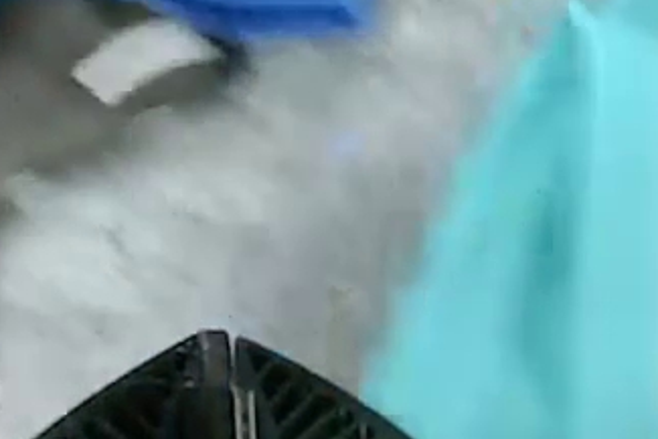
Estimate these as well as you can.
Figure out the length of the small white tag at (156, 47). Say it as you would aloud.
Two centimetres
